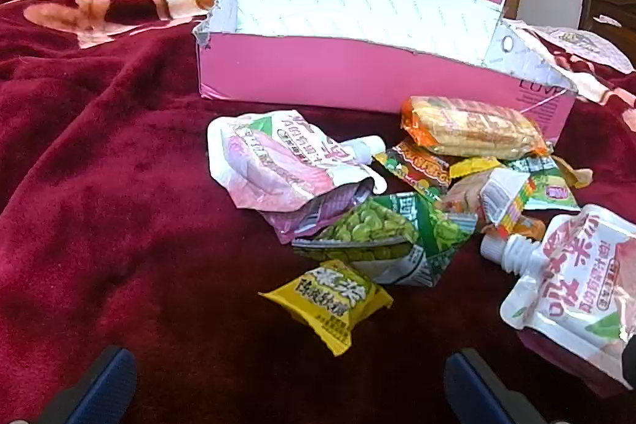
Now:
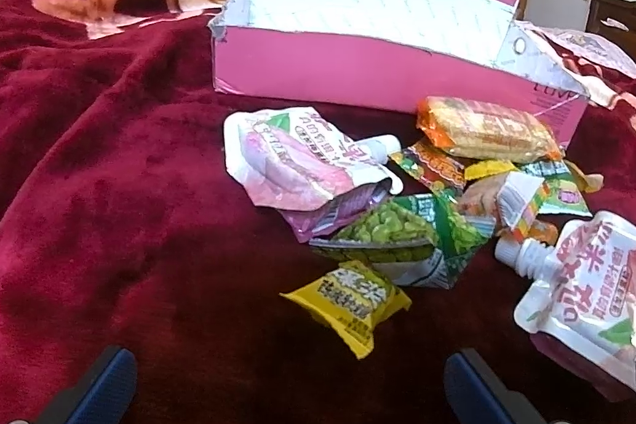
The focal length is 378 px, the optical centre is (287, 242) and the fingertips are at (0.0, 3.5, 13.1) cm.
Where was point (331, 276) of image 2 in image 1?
[309, 275]
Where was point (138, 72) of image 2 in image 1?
[125, 80]
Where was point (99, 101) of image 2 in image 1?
[88, 110]
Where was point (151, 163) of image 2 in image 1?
[139, 169]
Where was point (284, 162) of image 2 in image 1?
[265, 164]
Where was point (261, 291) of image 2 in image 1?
[245, 292]
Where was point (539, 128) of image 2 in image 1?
[525, 124]
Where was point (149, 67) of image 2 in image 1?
[136, 75]
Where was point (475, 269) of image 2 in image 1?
[460, 266]
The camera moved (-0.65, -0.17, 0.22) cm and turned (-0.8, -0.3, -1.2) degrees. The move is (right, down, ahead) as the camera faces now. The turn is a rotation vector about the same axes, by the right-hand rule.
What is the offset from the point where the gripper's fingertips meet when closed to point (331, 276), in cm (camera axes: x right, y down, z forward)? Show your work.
Same point in image 1: (309, 275)
Lens distortion: small
Corrected for the turn = (309, 275) rotated by (0.8, 0.3, 1.2) degrees = (310, 270)
Parallax in x = 310 - 331 = -21 px
Pixels from centre = 310 - 287 = 23 px
Depth = (focal length × move right - pixels from centre × move ahead) / parallax = (378 × (-0.65) - 23 × 0.22) / (-21) = (-245.7 - 5.06) / (-21) = -250.76 / (-21) = 11.9 cm
Right of the camera = (x - centre x) × depth / focal length = (331 - 287) × 11.9 / 378 = 1.4 cm
Down from the camera = (y - centre y) × depth / focal length = (276 - 242) × 11.9 / 378 = 1.1 cm
Offset = (right, down, depth) - fingertips = (1.4, 1.1, 11.9) - (0.0, 3.5, 13.1) = (1.4, -2.4, -1.2) cm
Would the fingertips close on that exact spot? no
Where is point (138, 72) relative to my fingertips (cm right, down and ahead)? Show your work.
Same point in image 1: (125, 80)
Lens distortion: too large to triangulate
Depth ≈ 21.8 cm
Right of the camera ≈ -9.9 cm
Down from the camera ≈ -11.3 cm
Offset = (right, down, depth) - fingertips = (-9.9, -11.3, 21.8) - (0.0, 3.5, 13.1) = (-9.9, -14.8, 8.7) cm
Would the fingertips close on that exact spot? no
